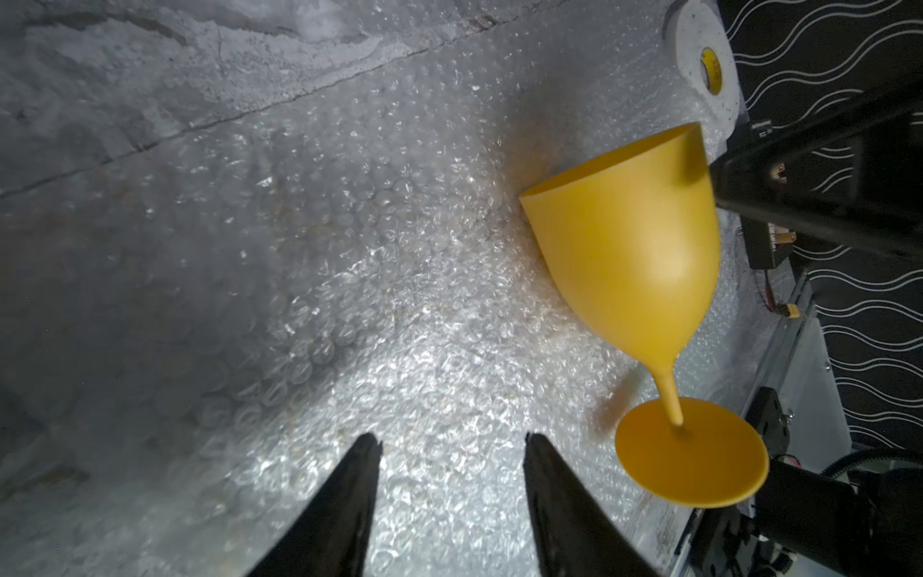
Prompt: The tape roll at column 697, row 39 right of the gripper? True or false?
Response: True

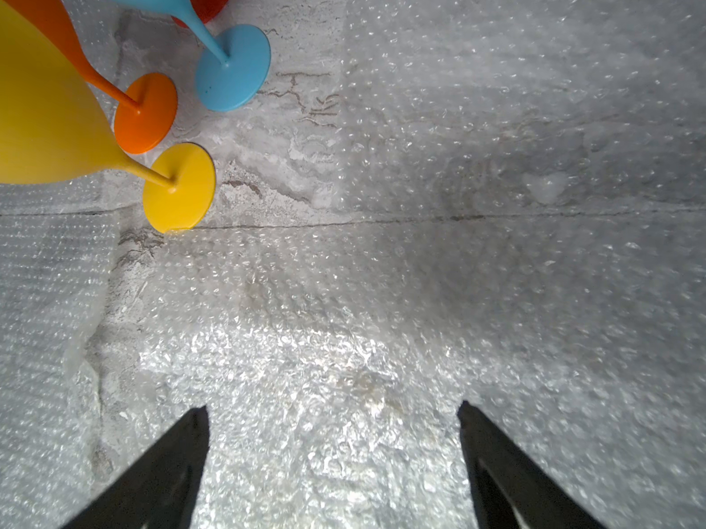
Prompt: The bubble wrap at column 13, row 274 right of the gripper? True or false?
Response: False

